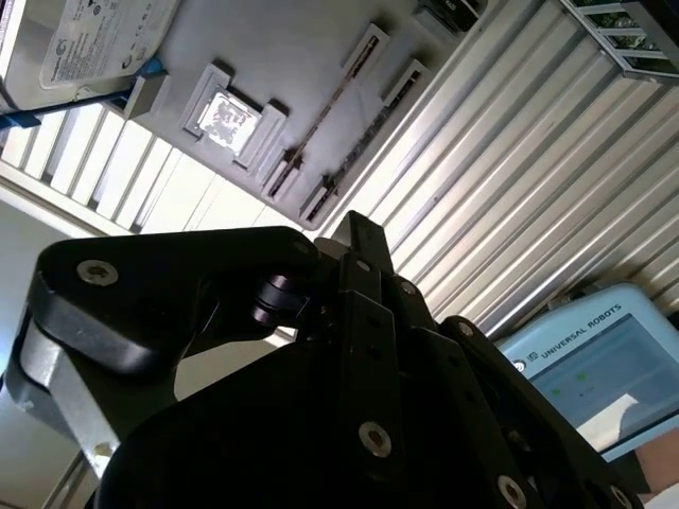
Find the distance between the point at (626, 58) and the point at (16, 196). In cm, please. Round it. 49 cm.
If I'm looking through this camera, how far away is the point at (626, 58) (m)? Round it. 0.29 m.
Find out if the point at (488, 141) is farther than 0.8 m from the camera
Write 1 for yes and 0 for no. 0
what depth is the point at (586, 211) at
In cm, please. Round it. 36 cm.
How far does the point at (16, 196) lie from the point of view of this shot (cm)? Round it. 35 cm.
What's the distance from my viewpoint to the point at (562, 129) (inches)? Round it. 13 in.
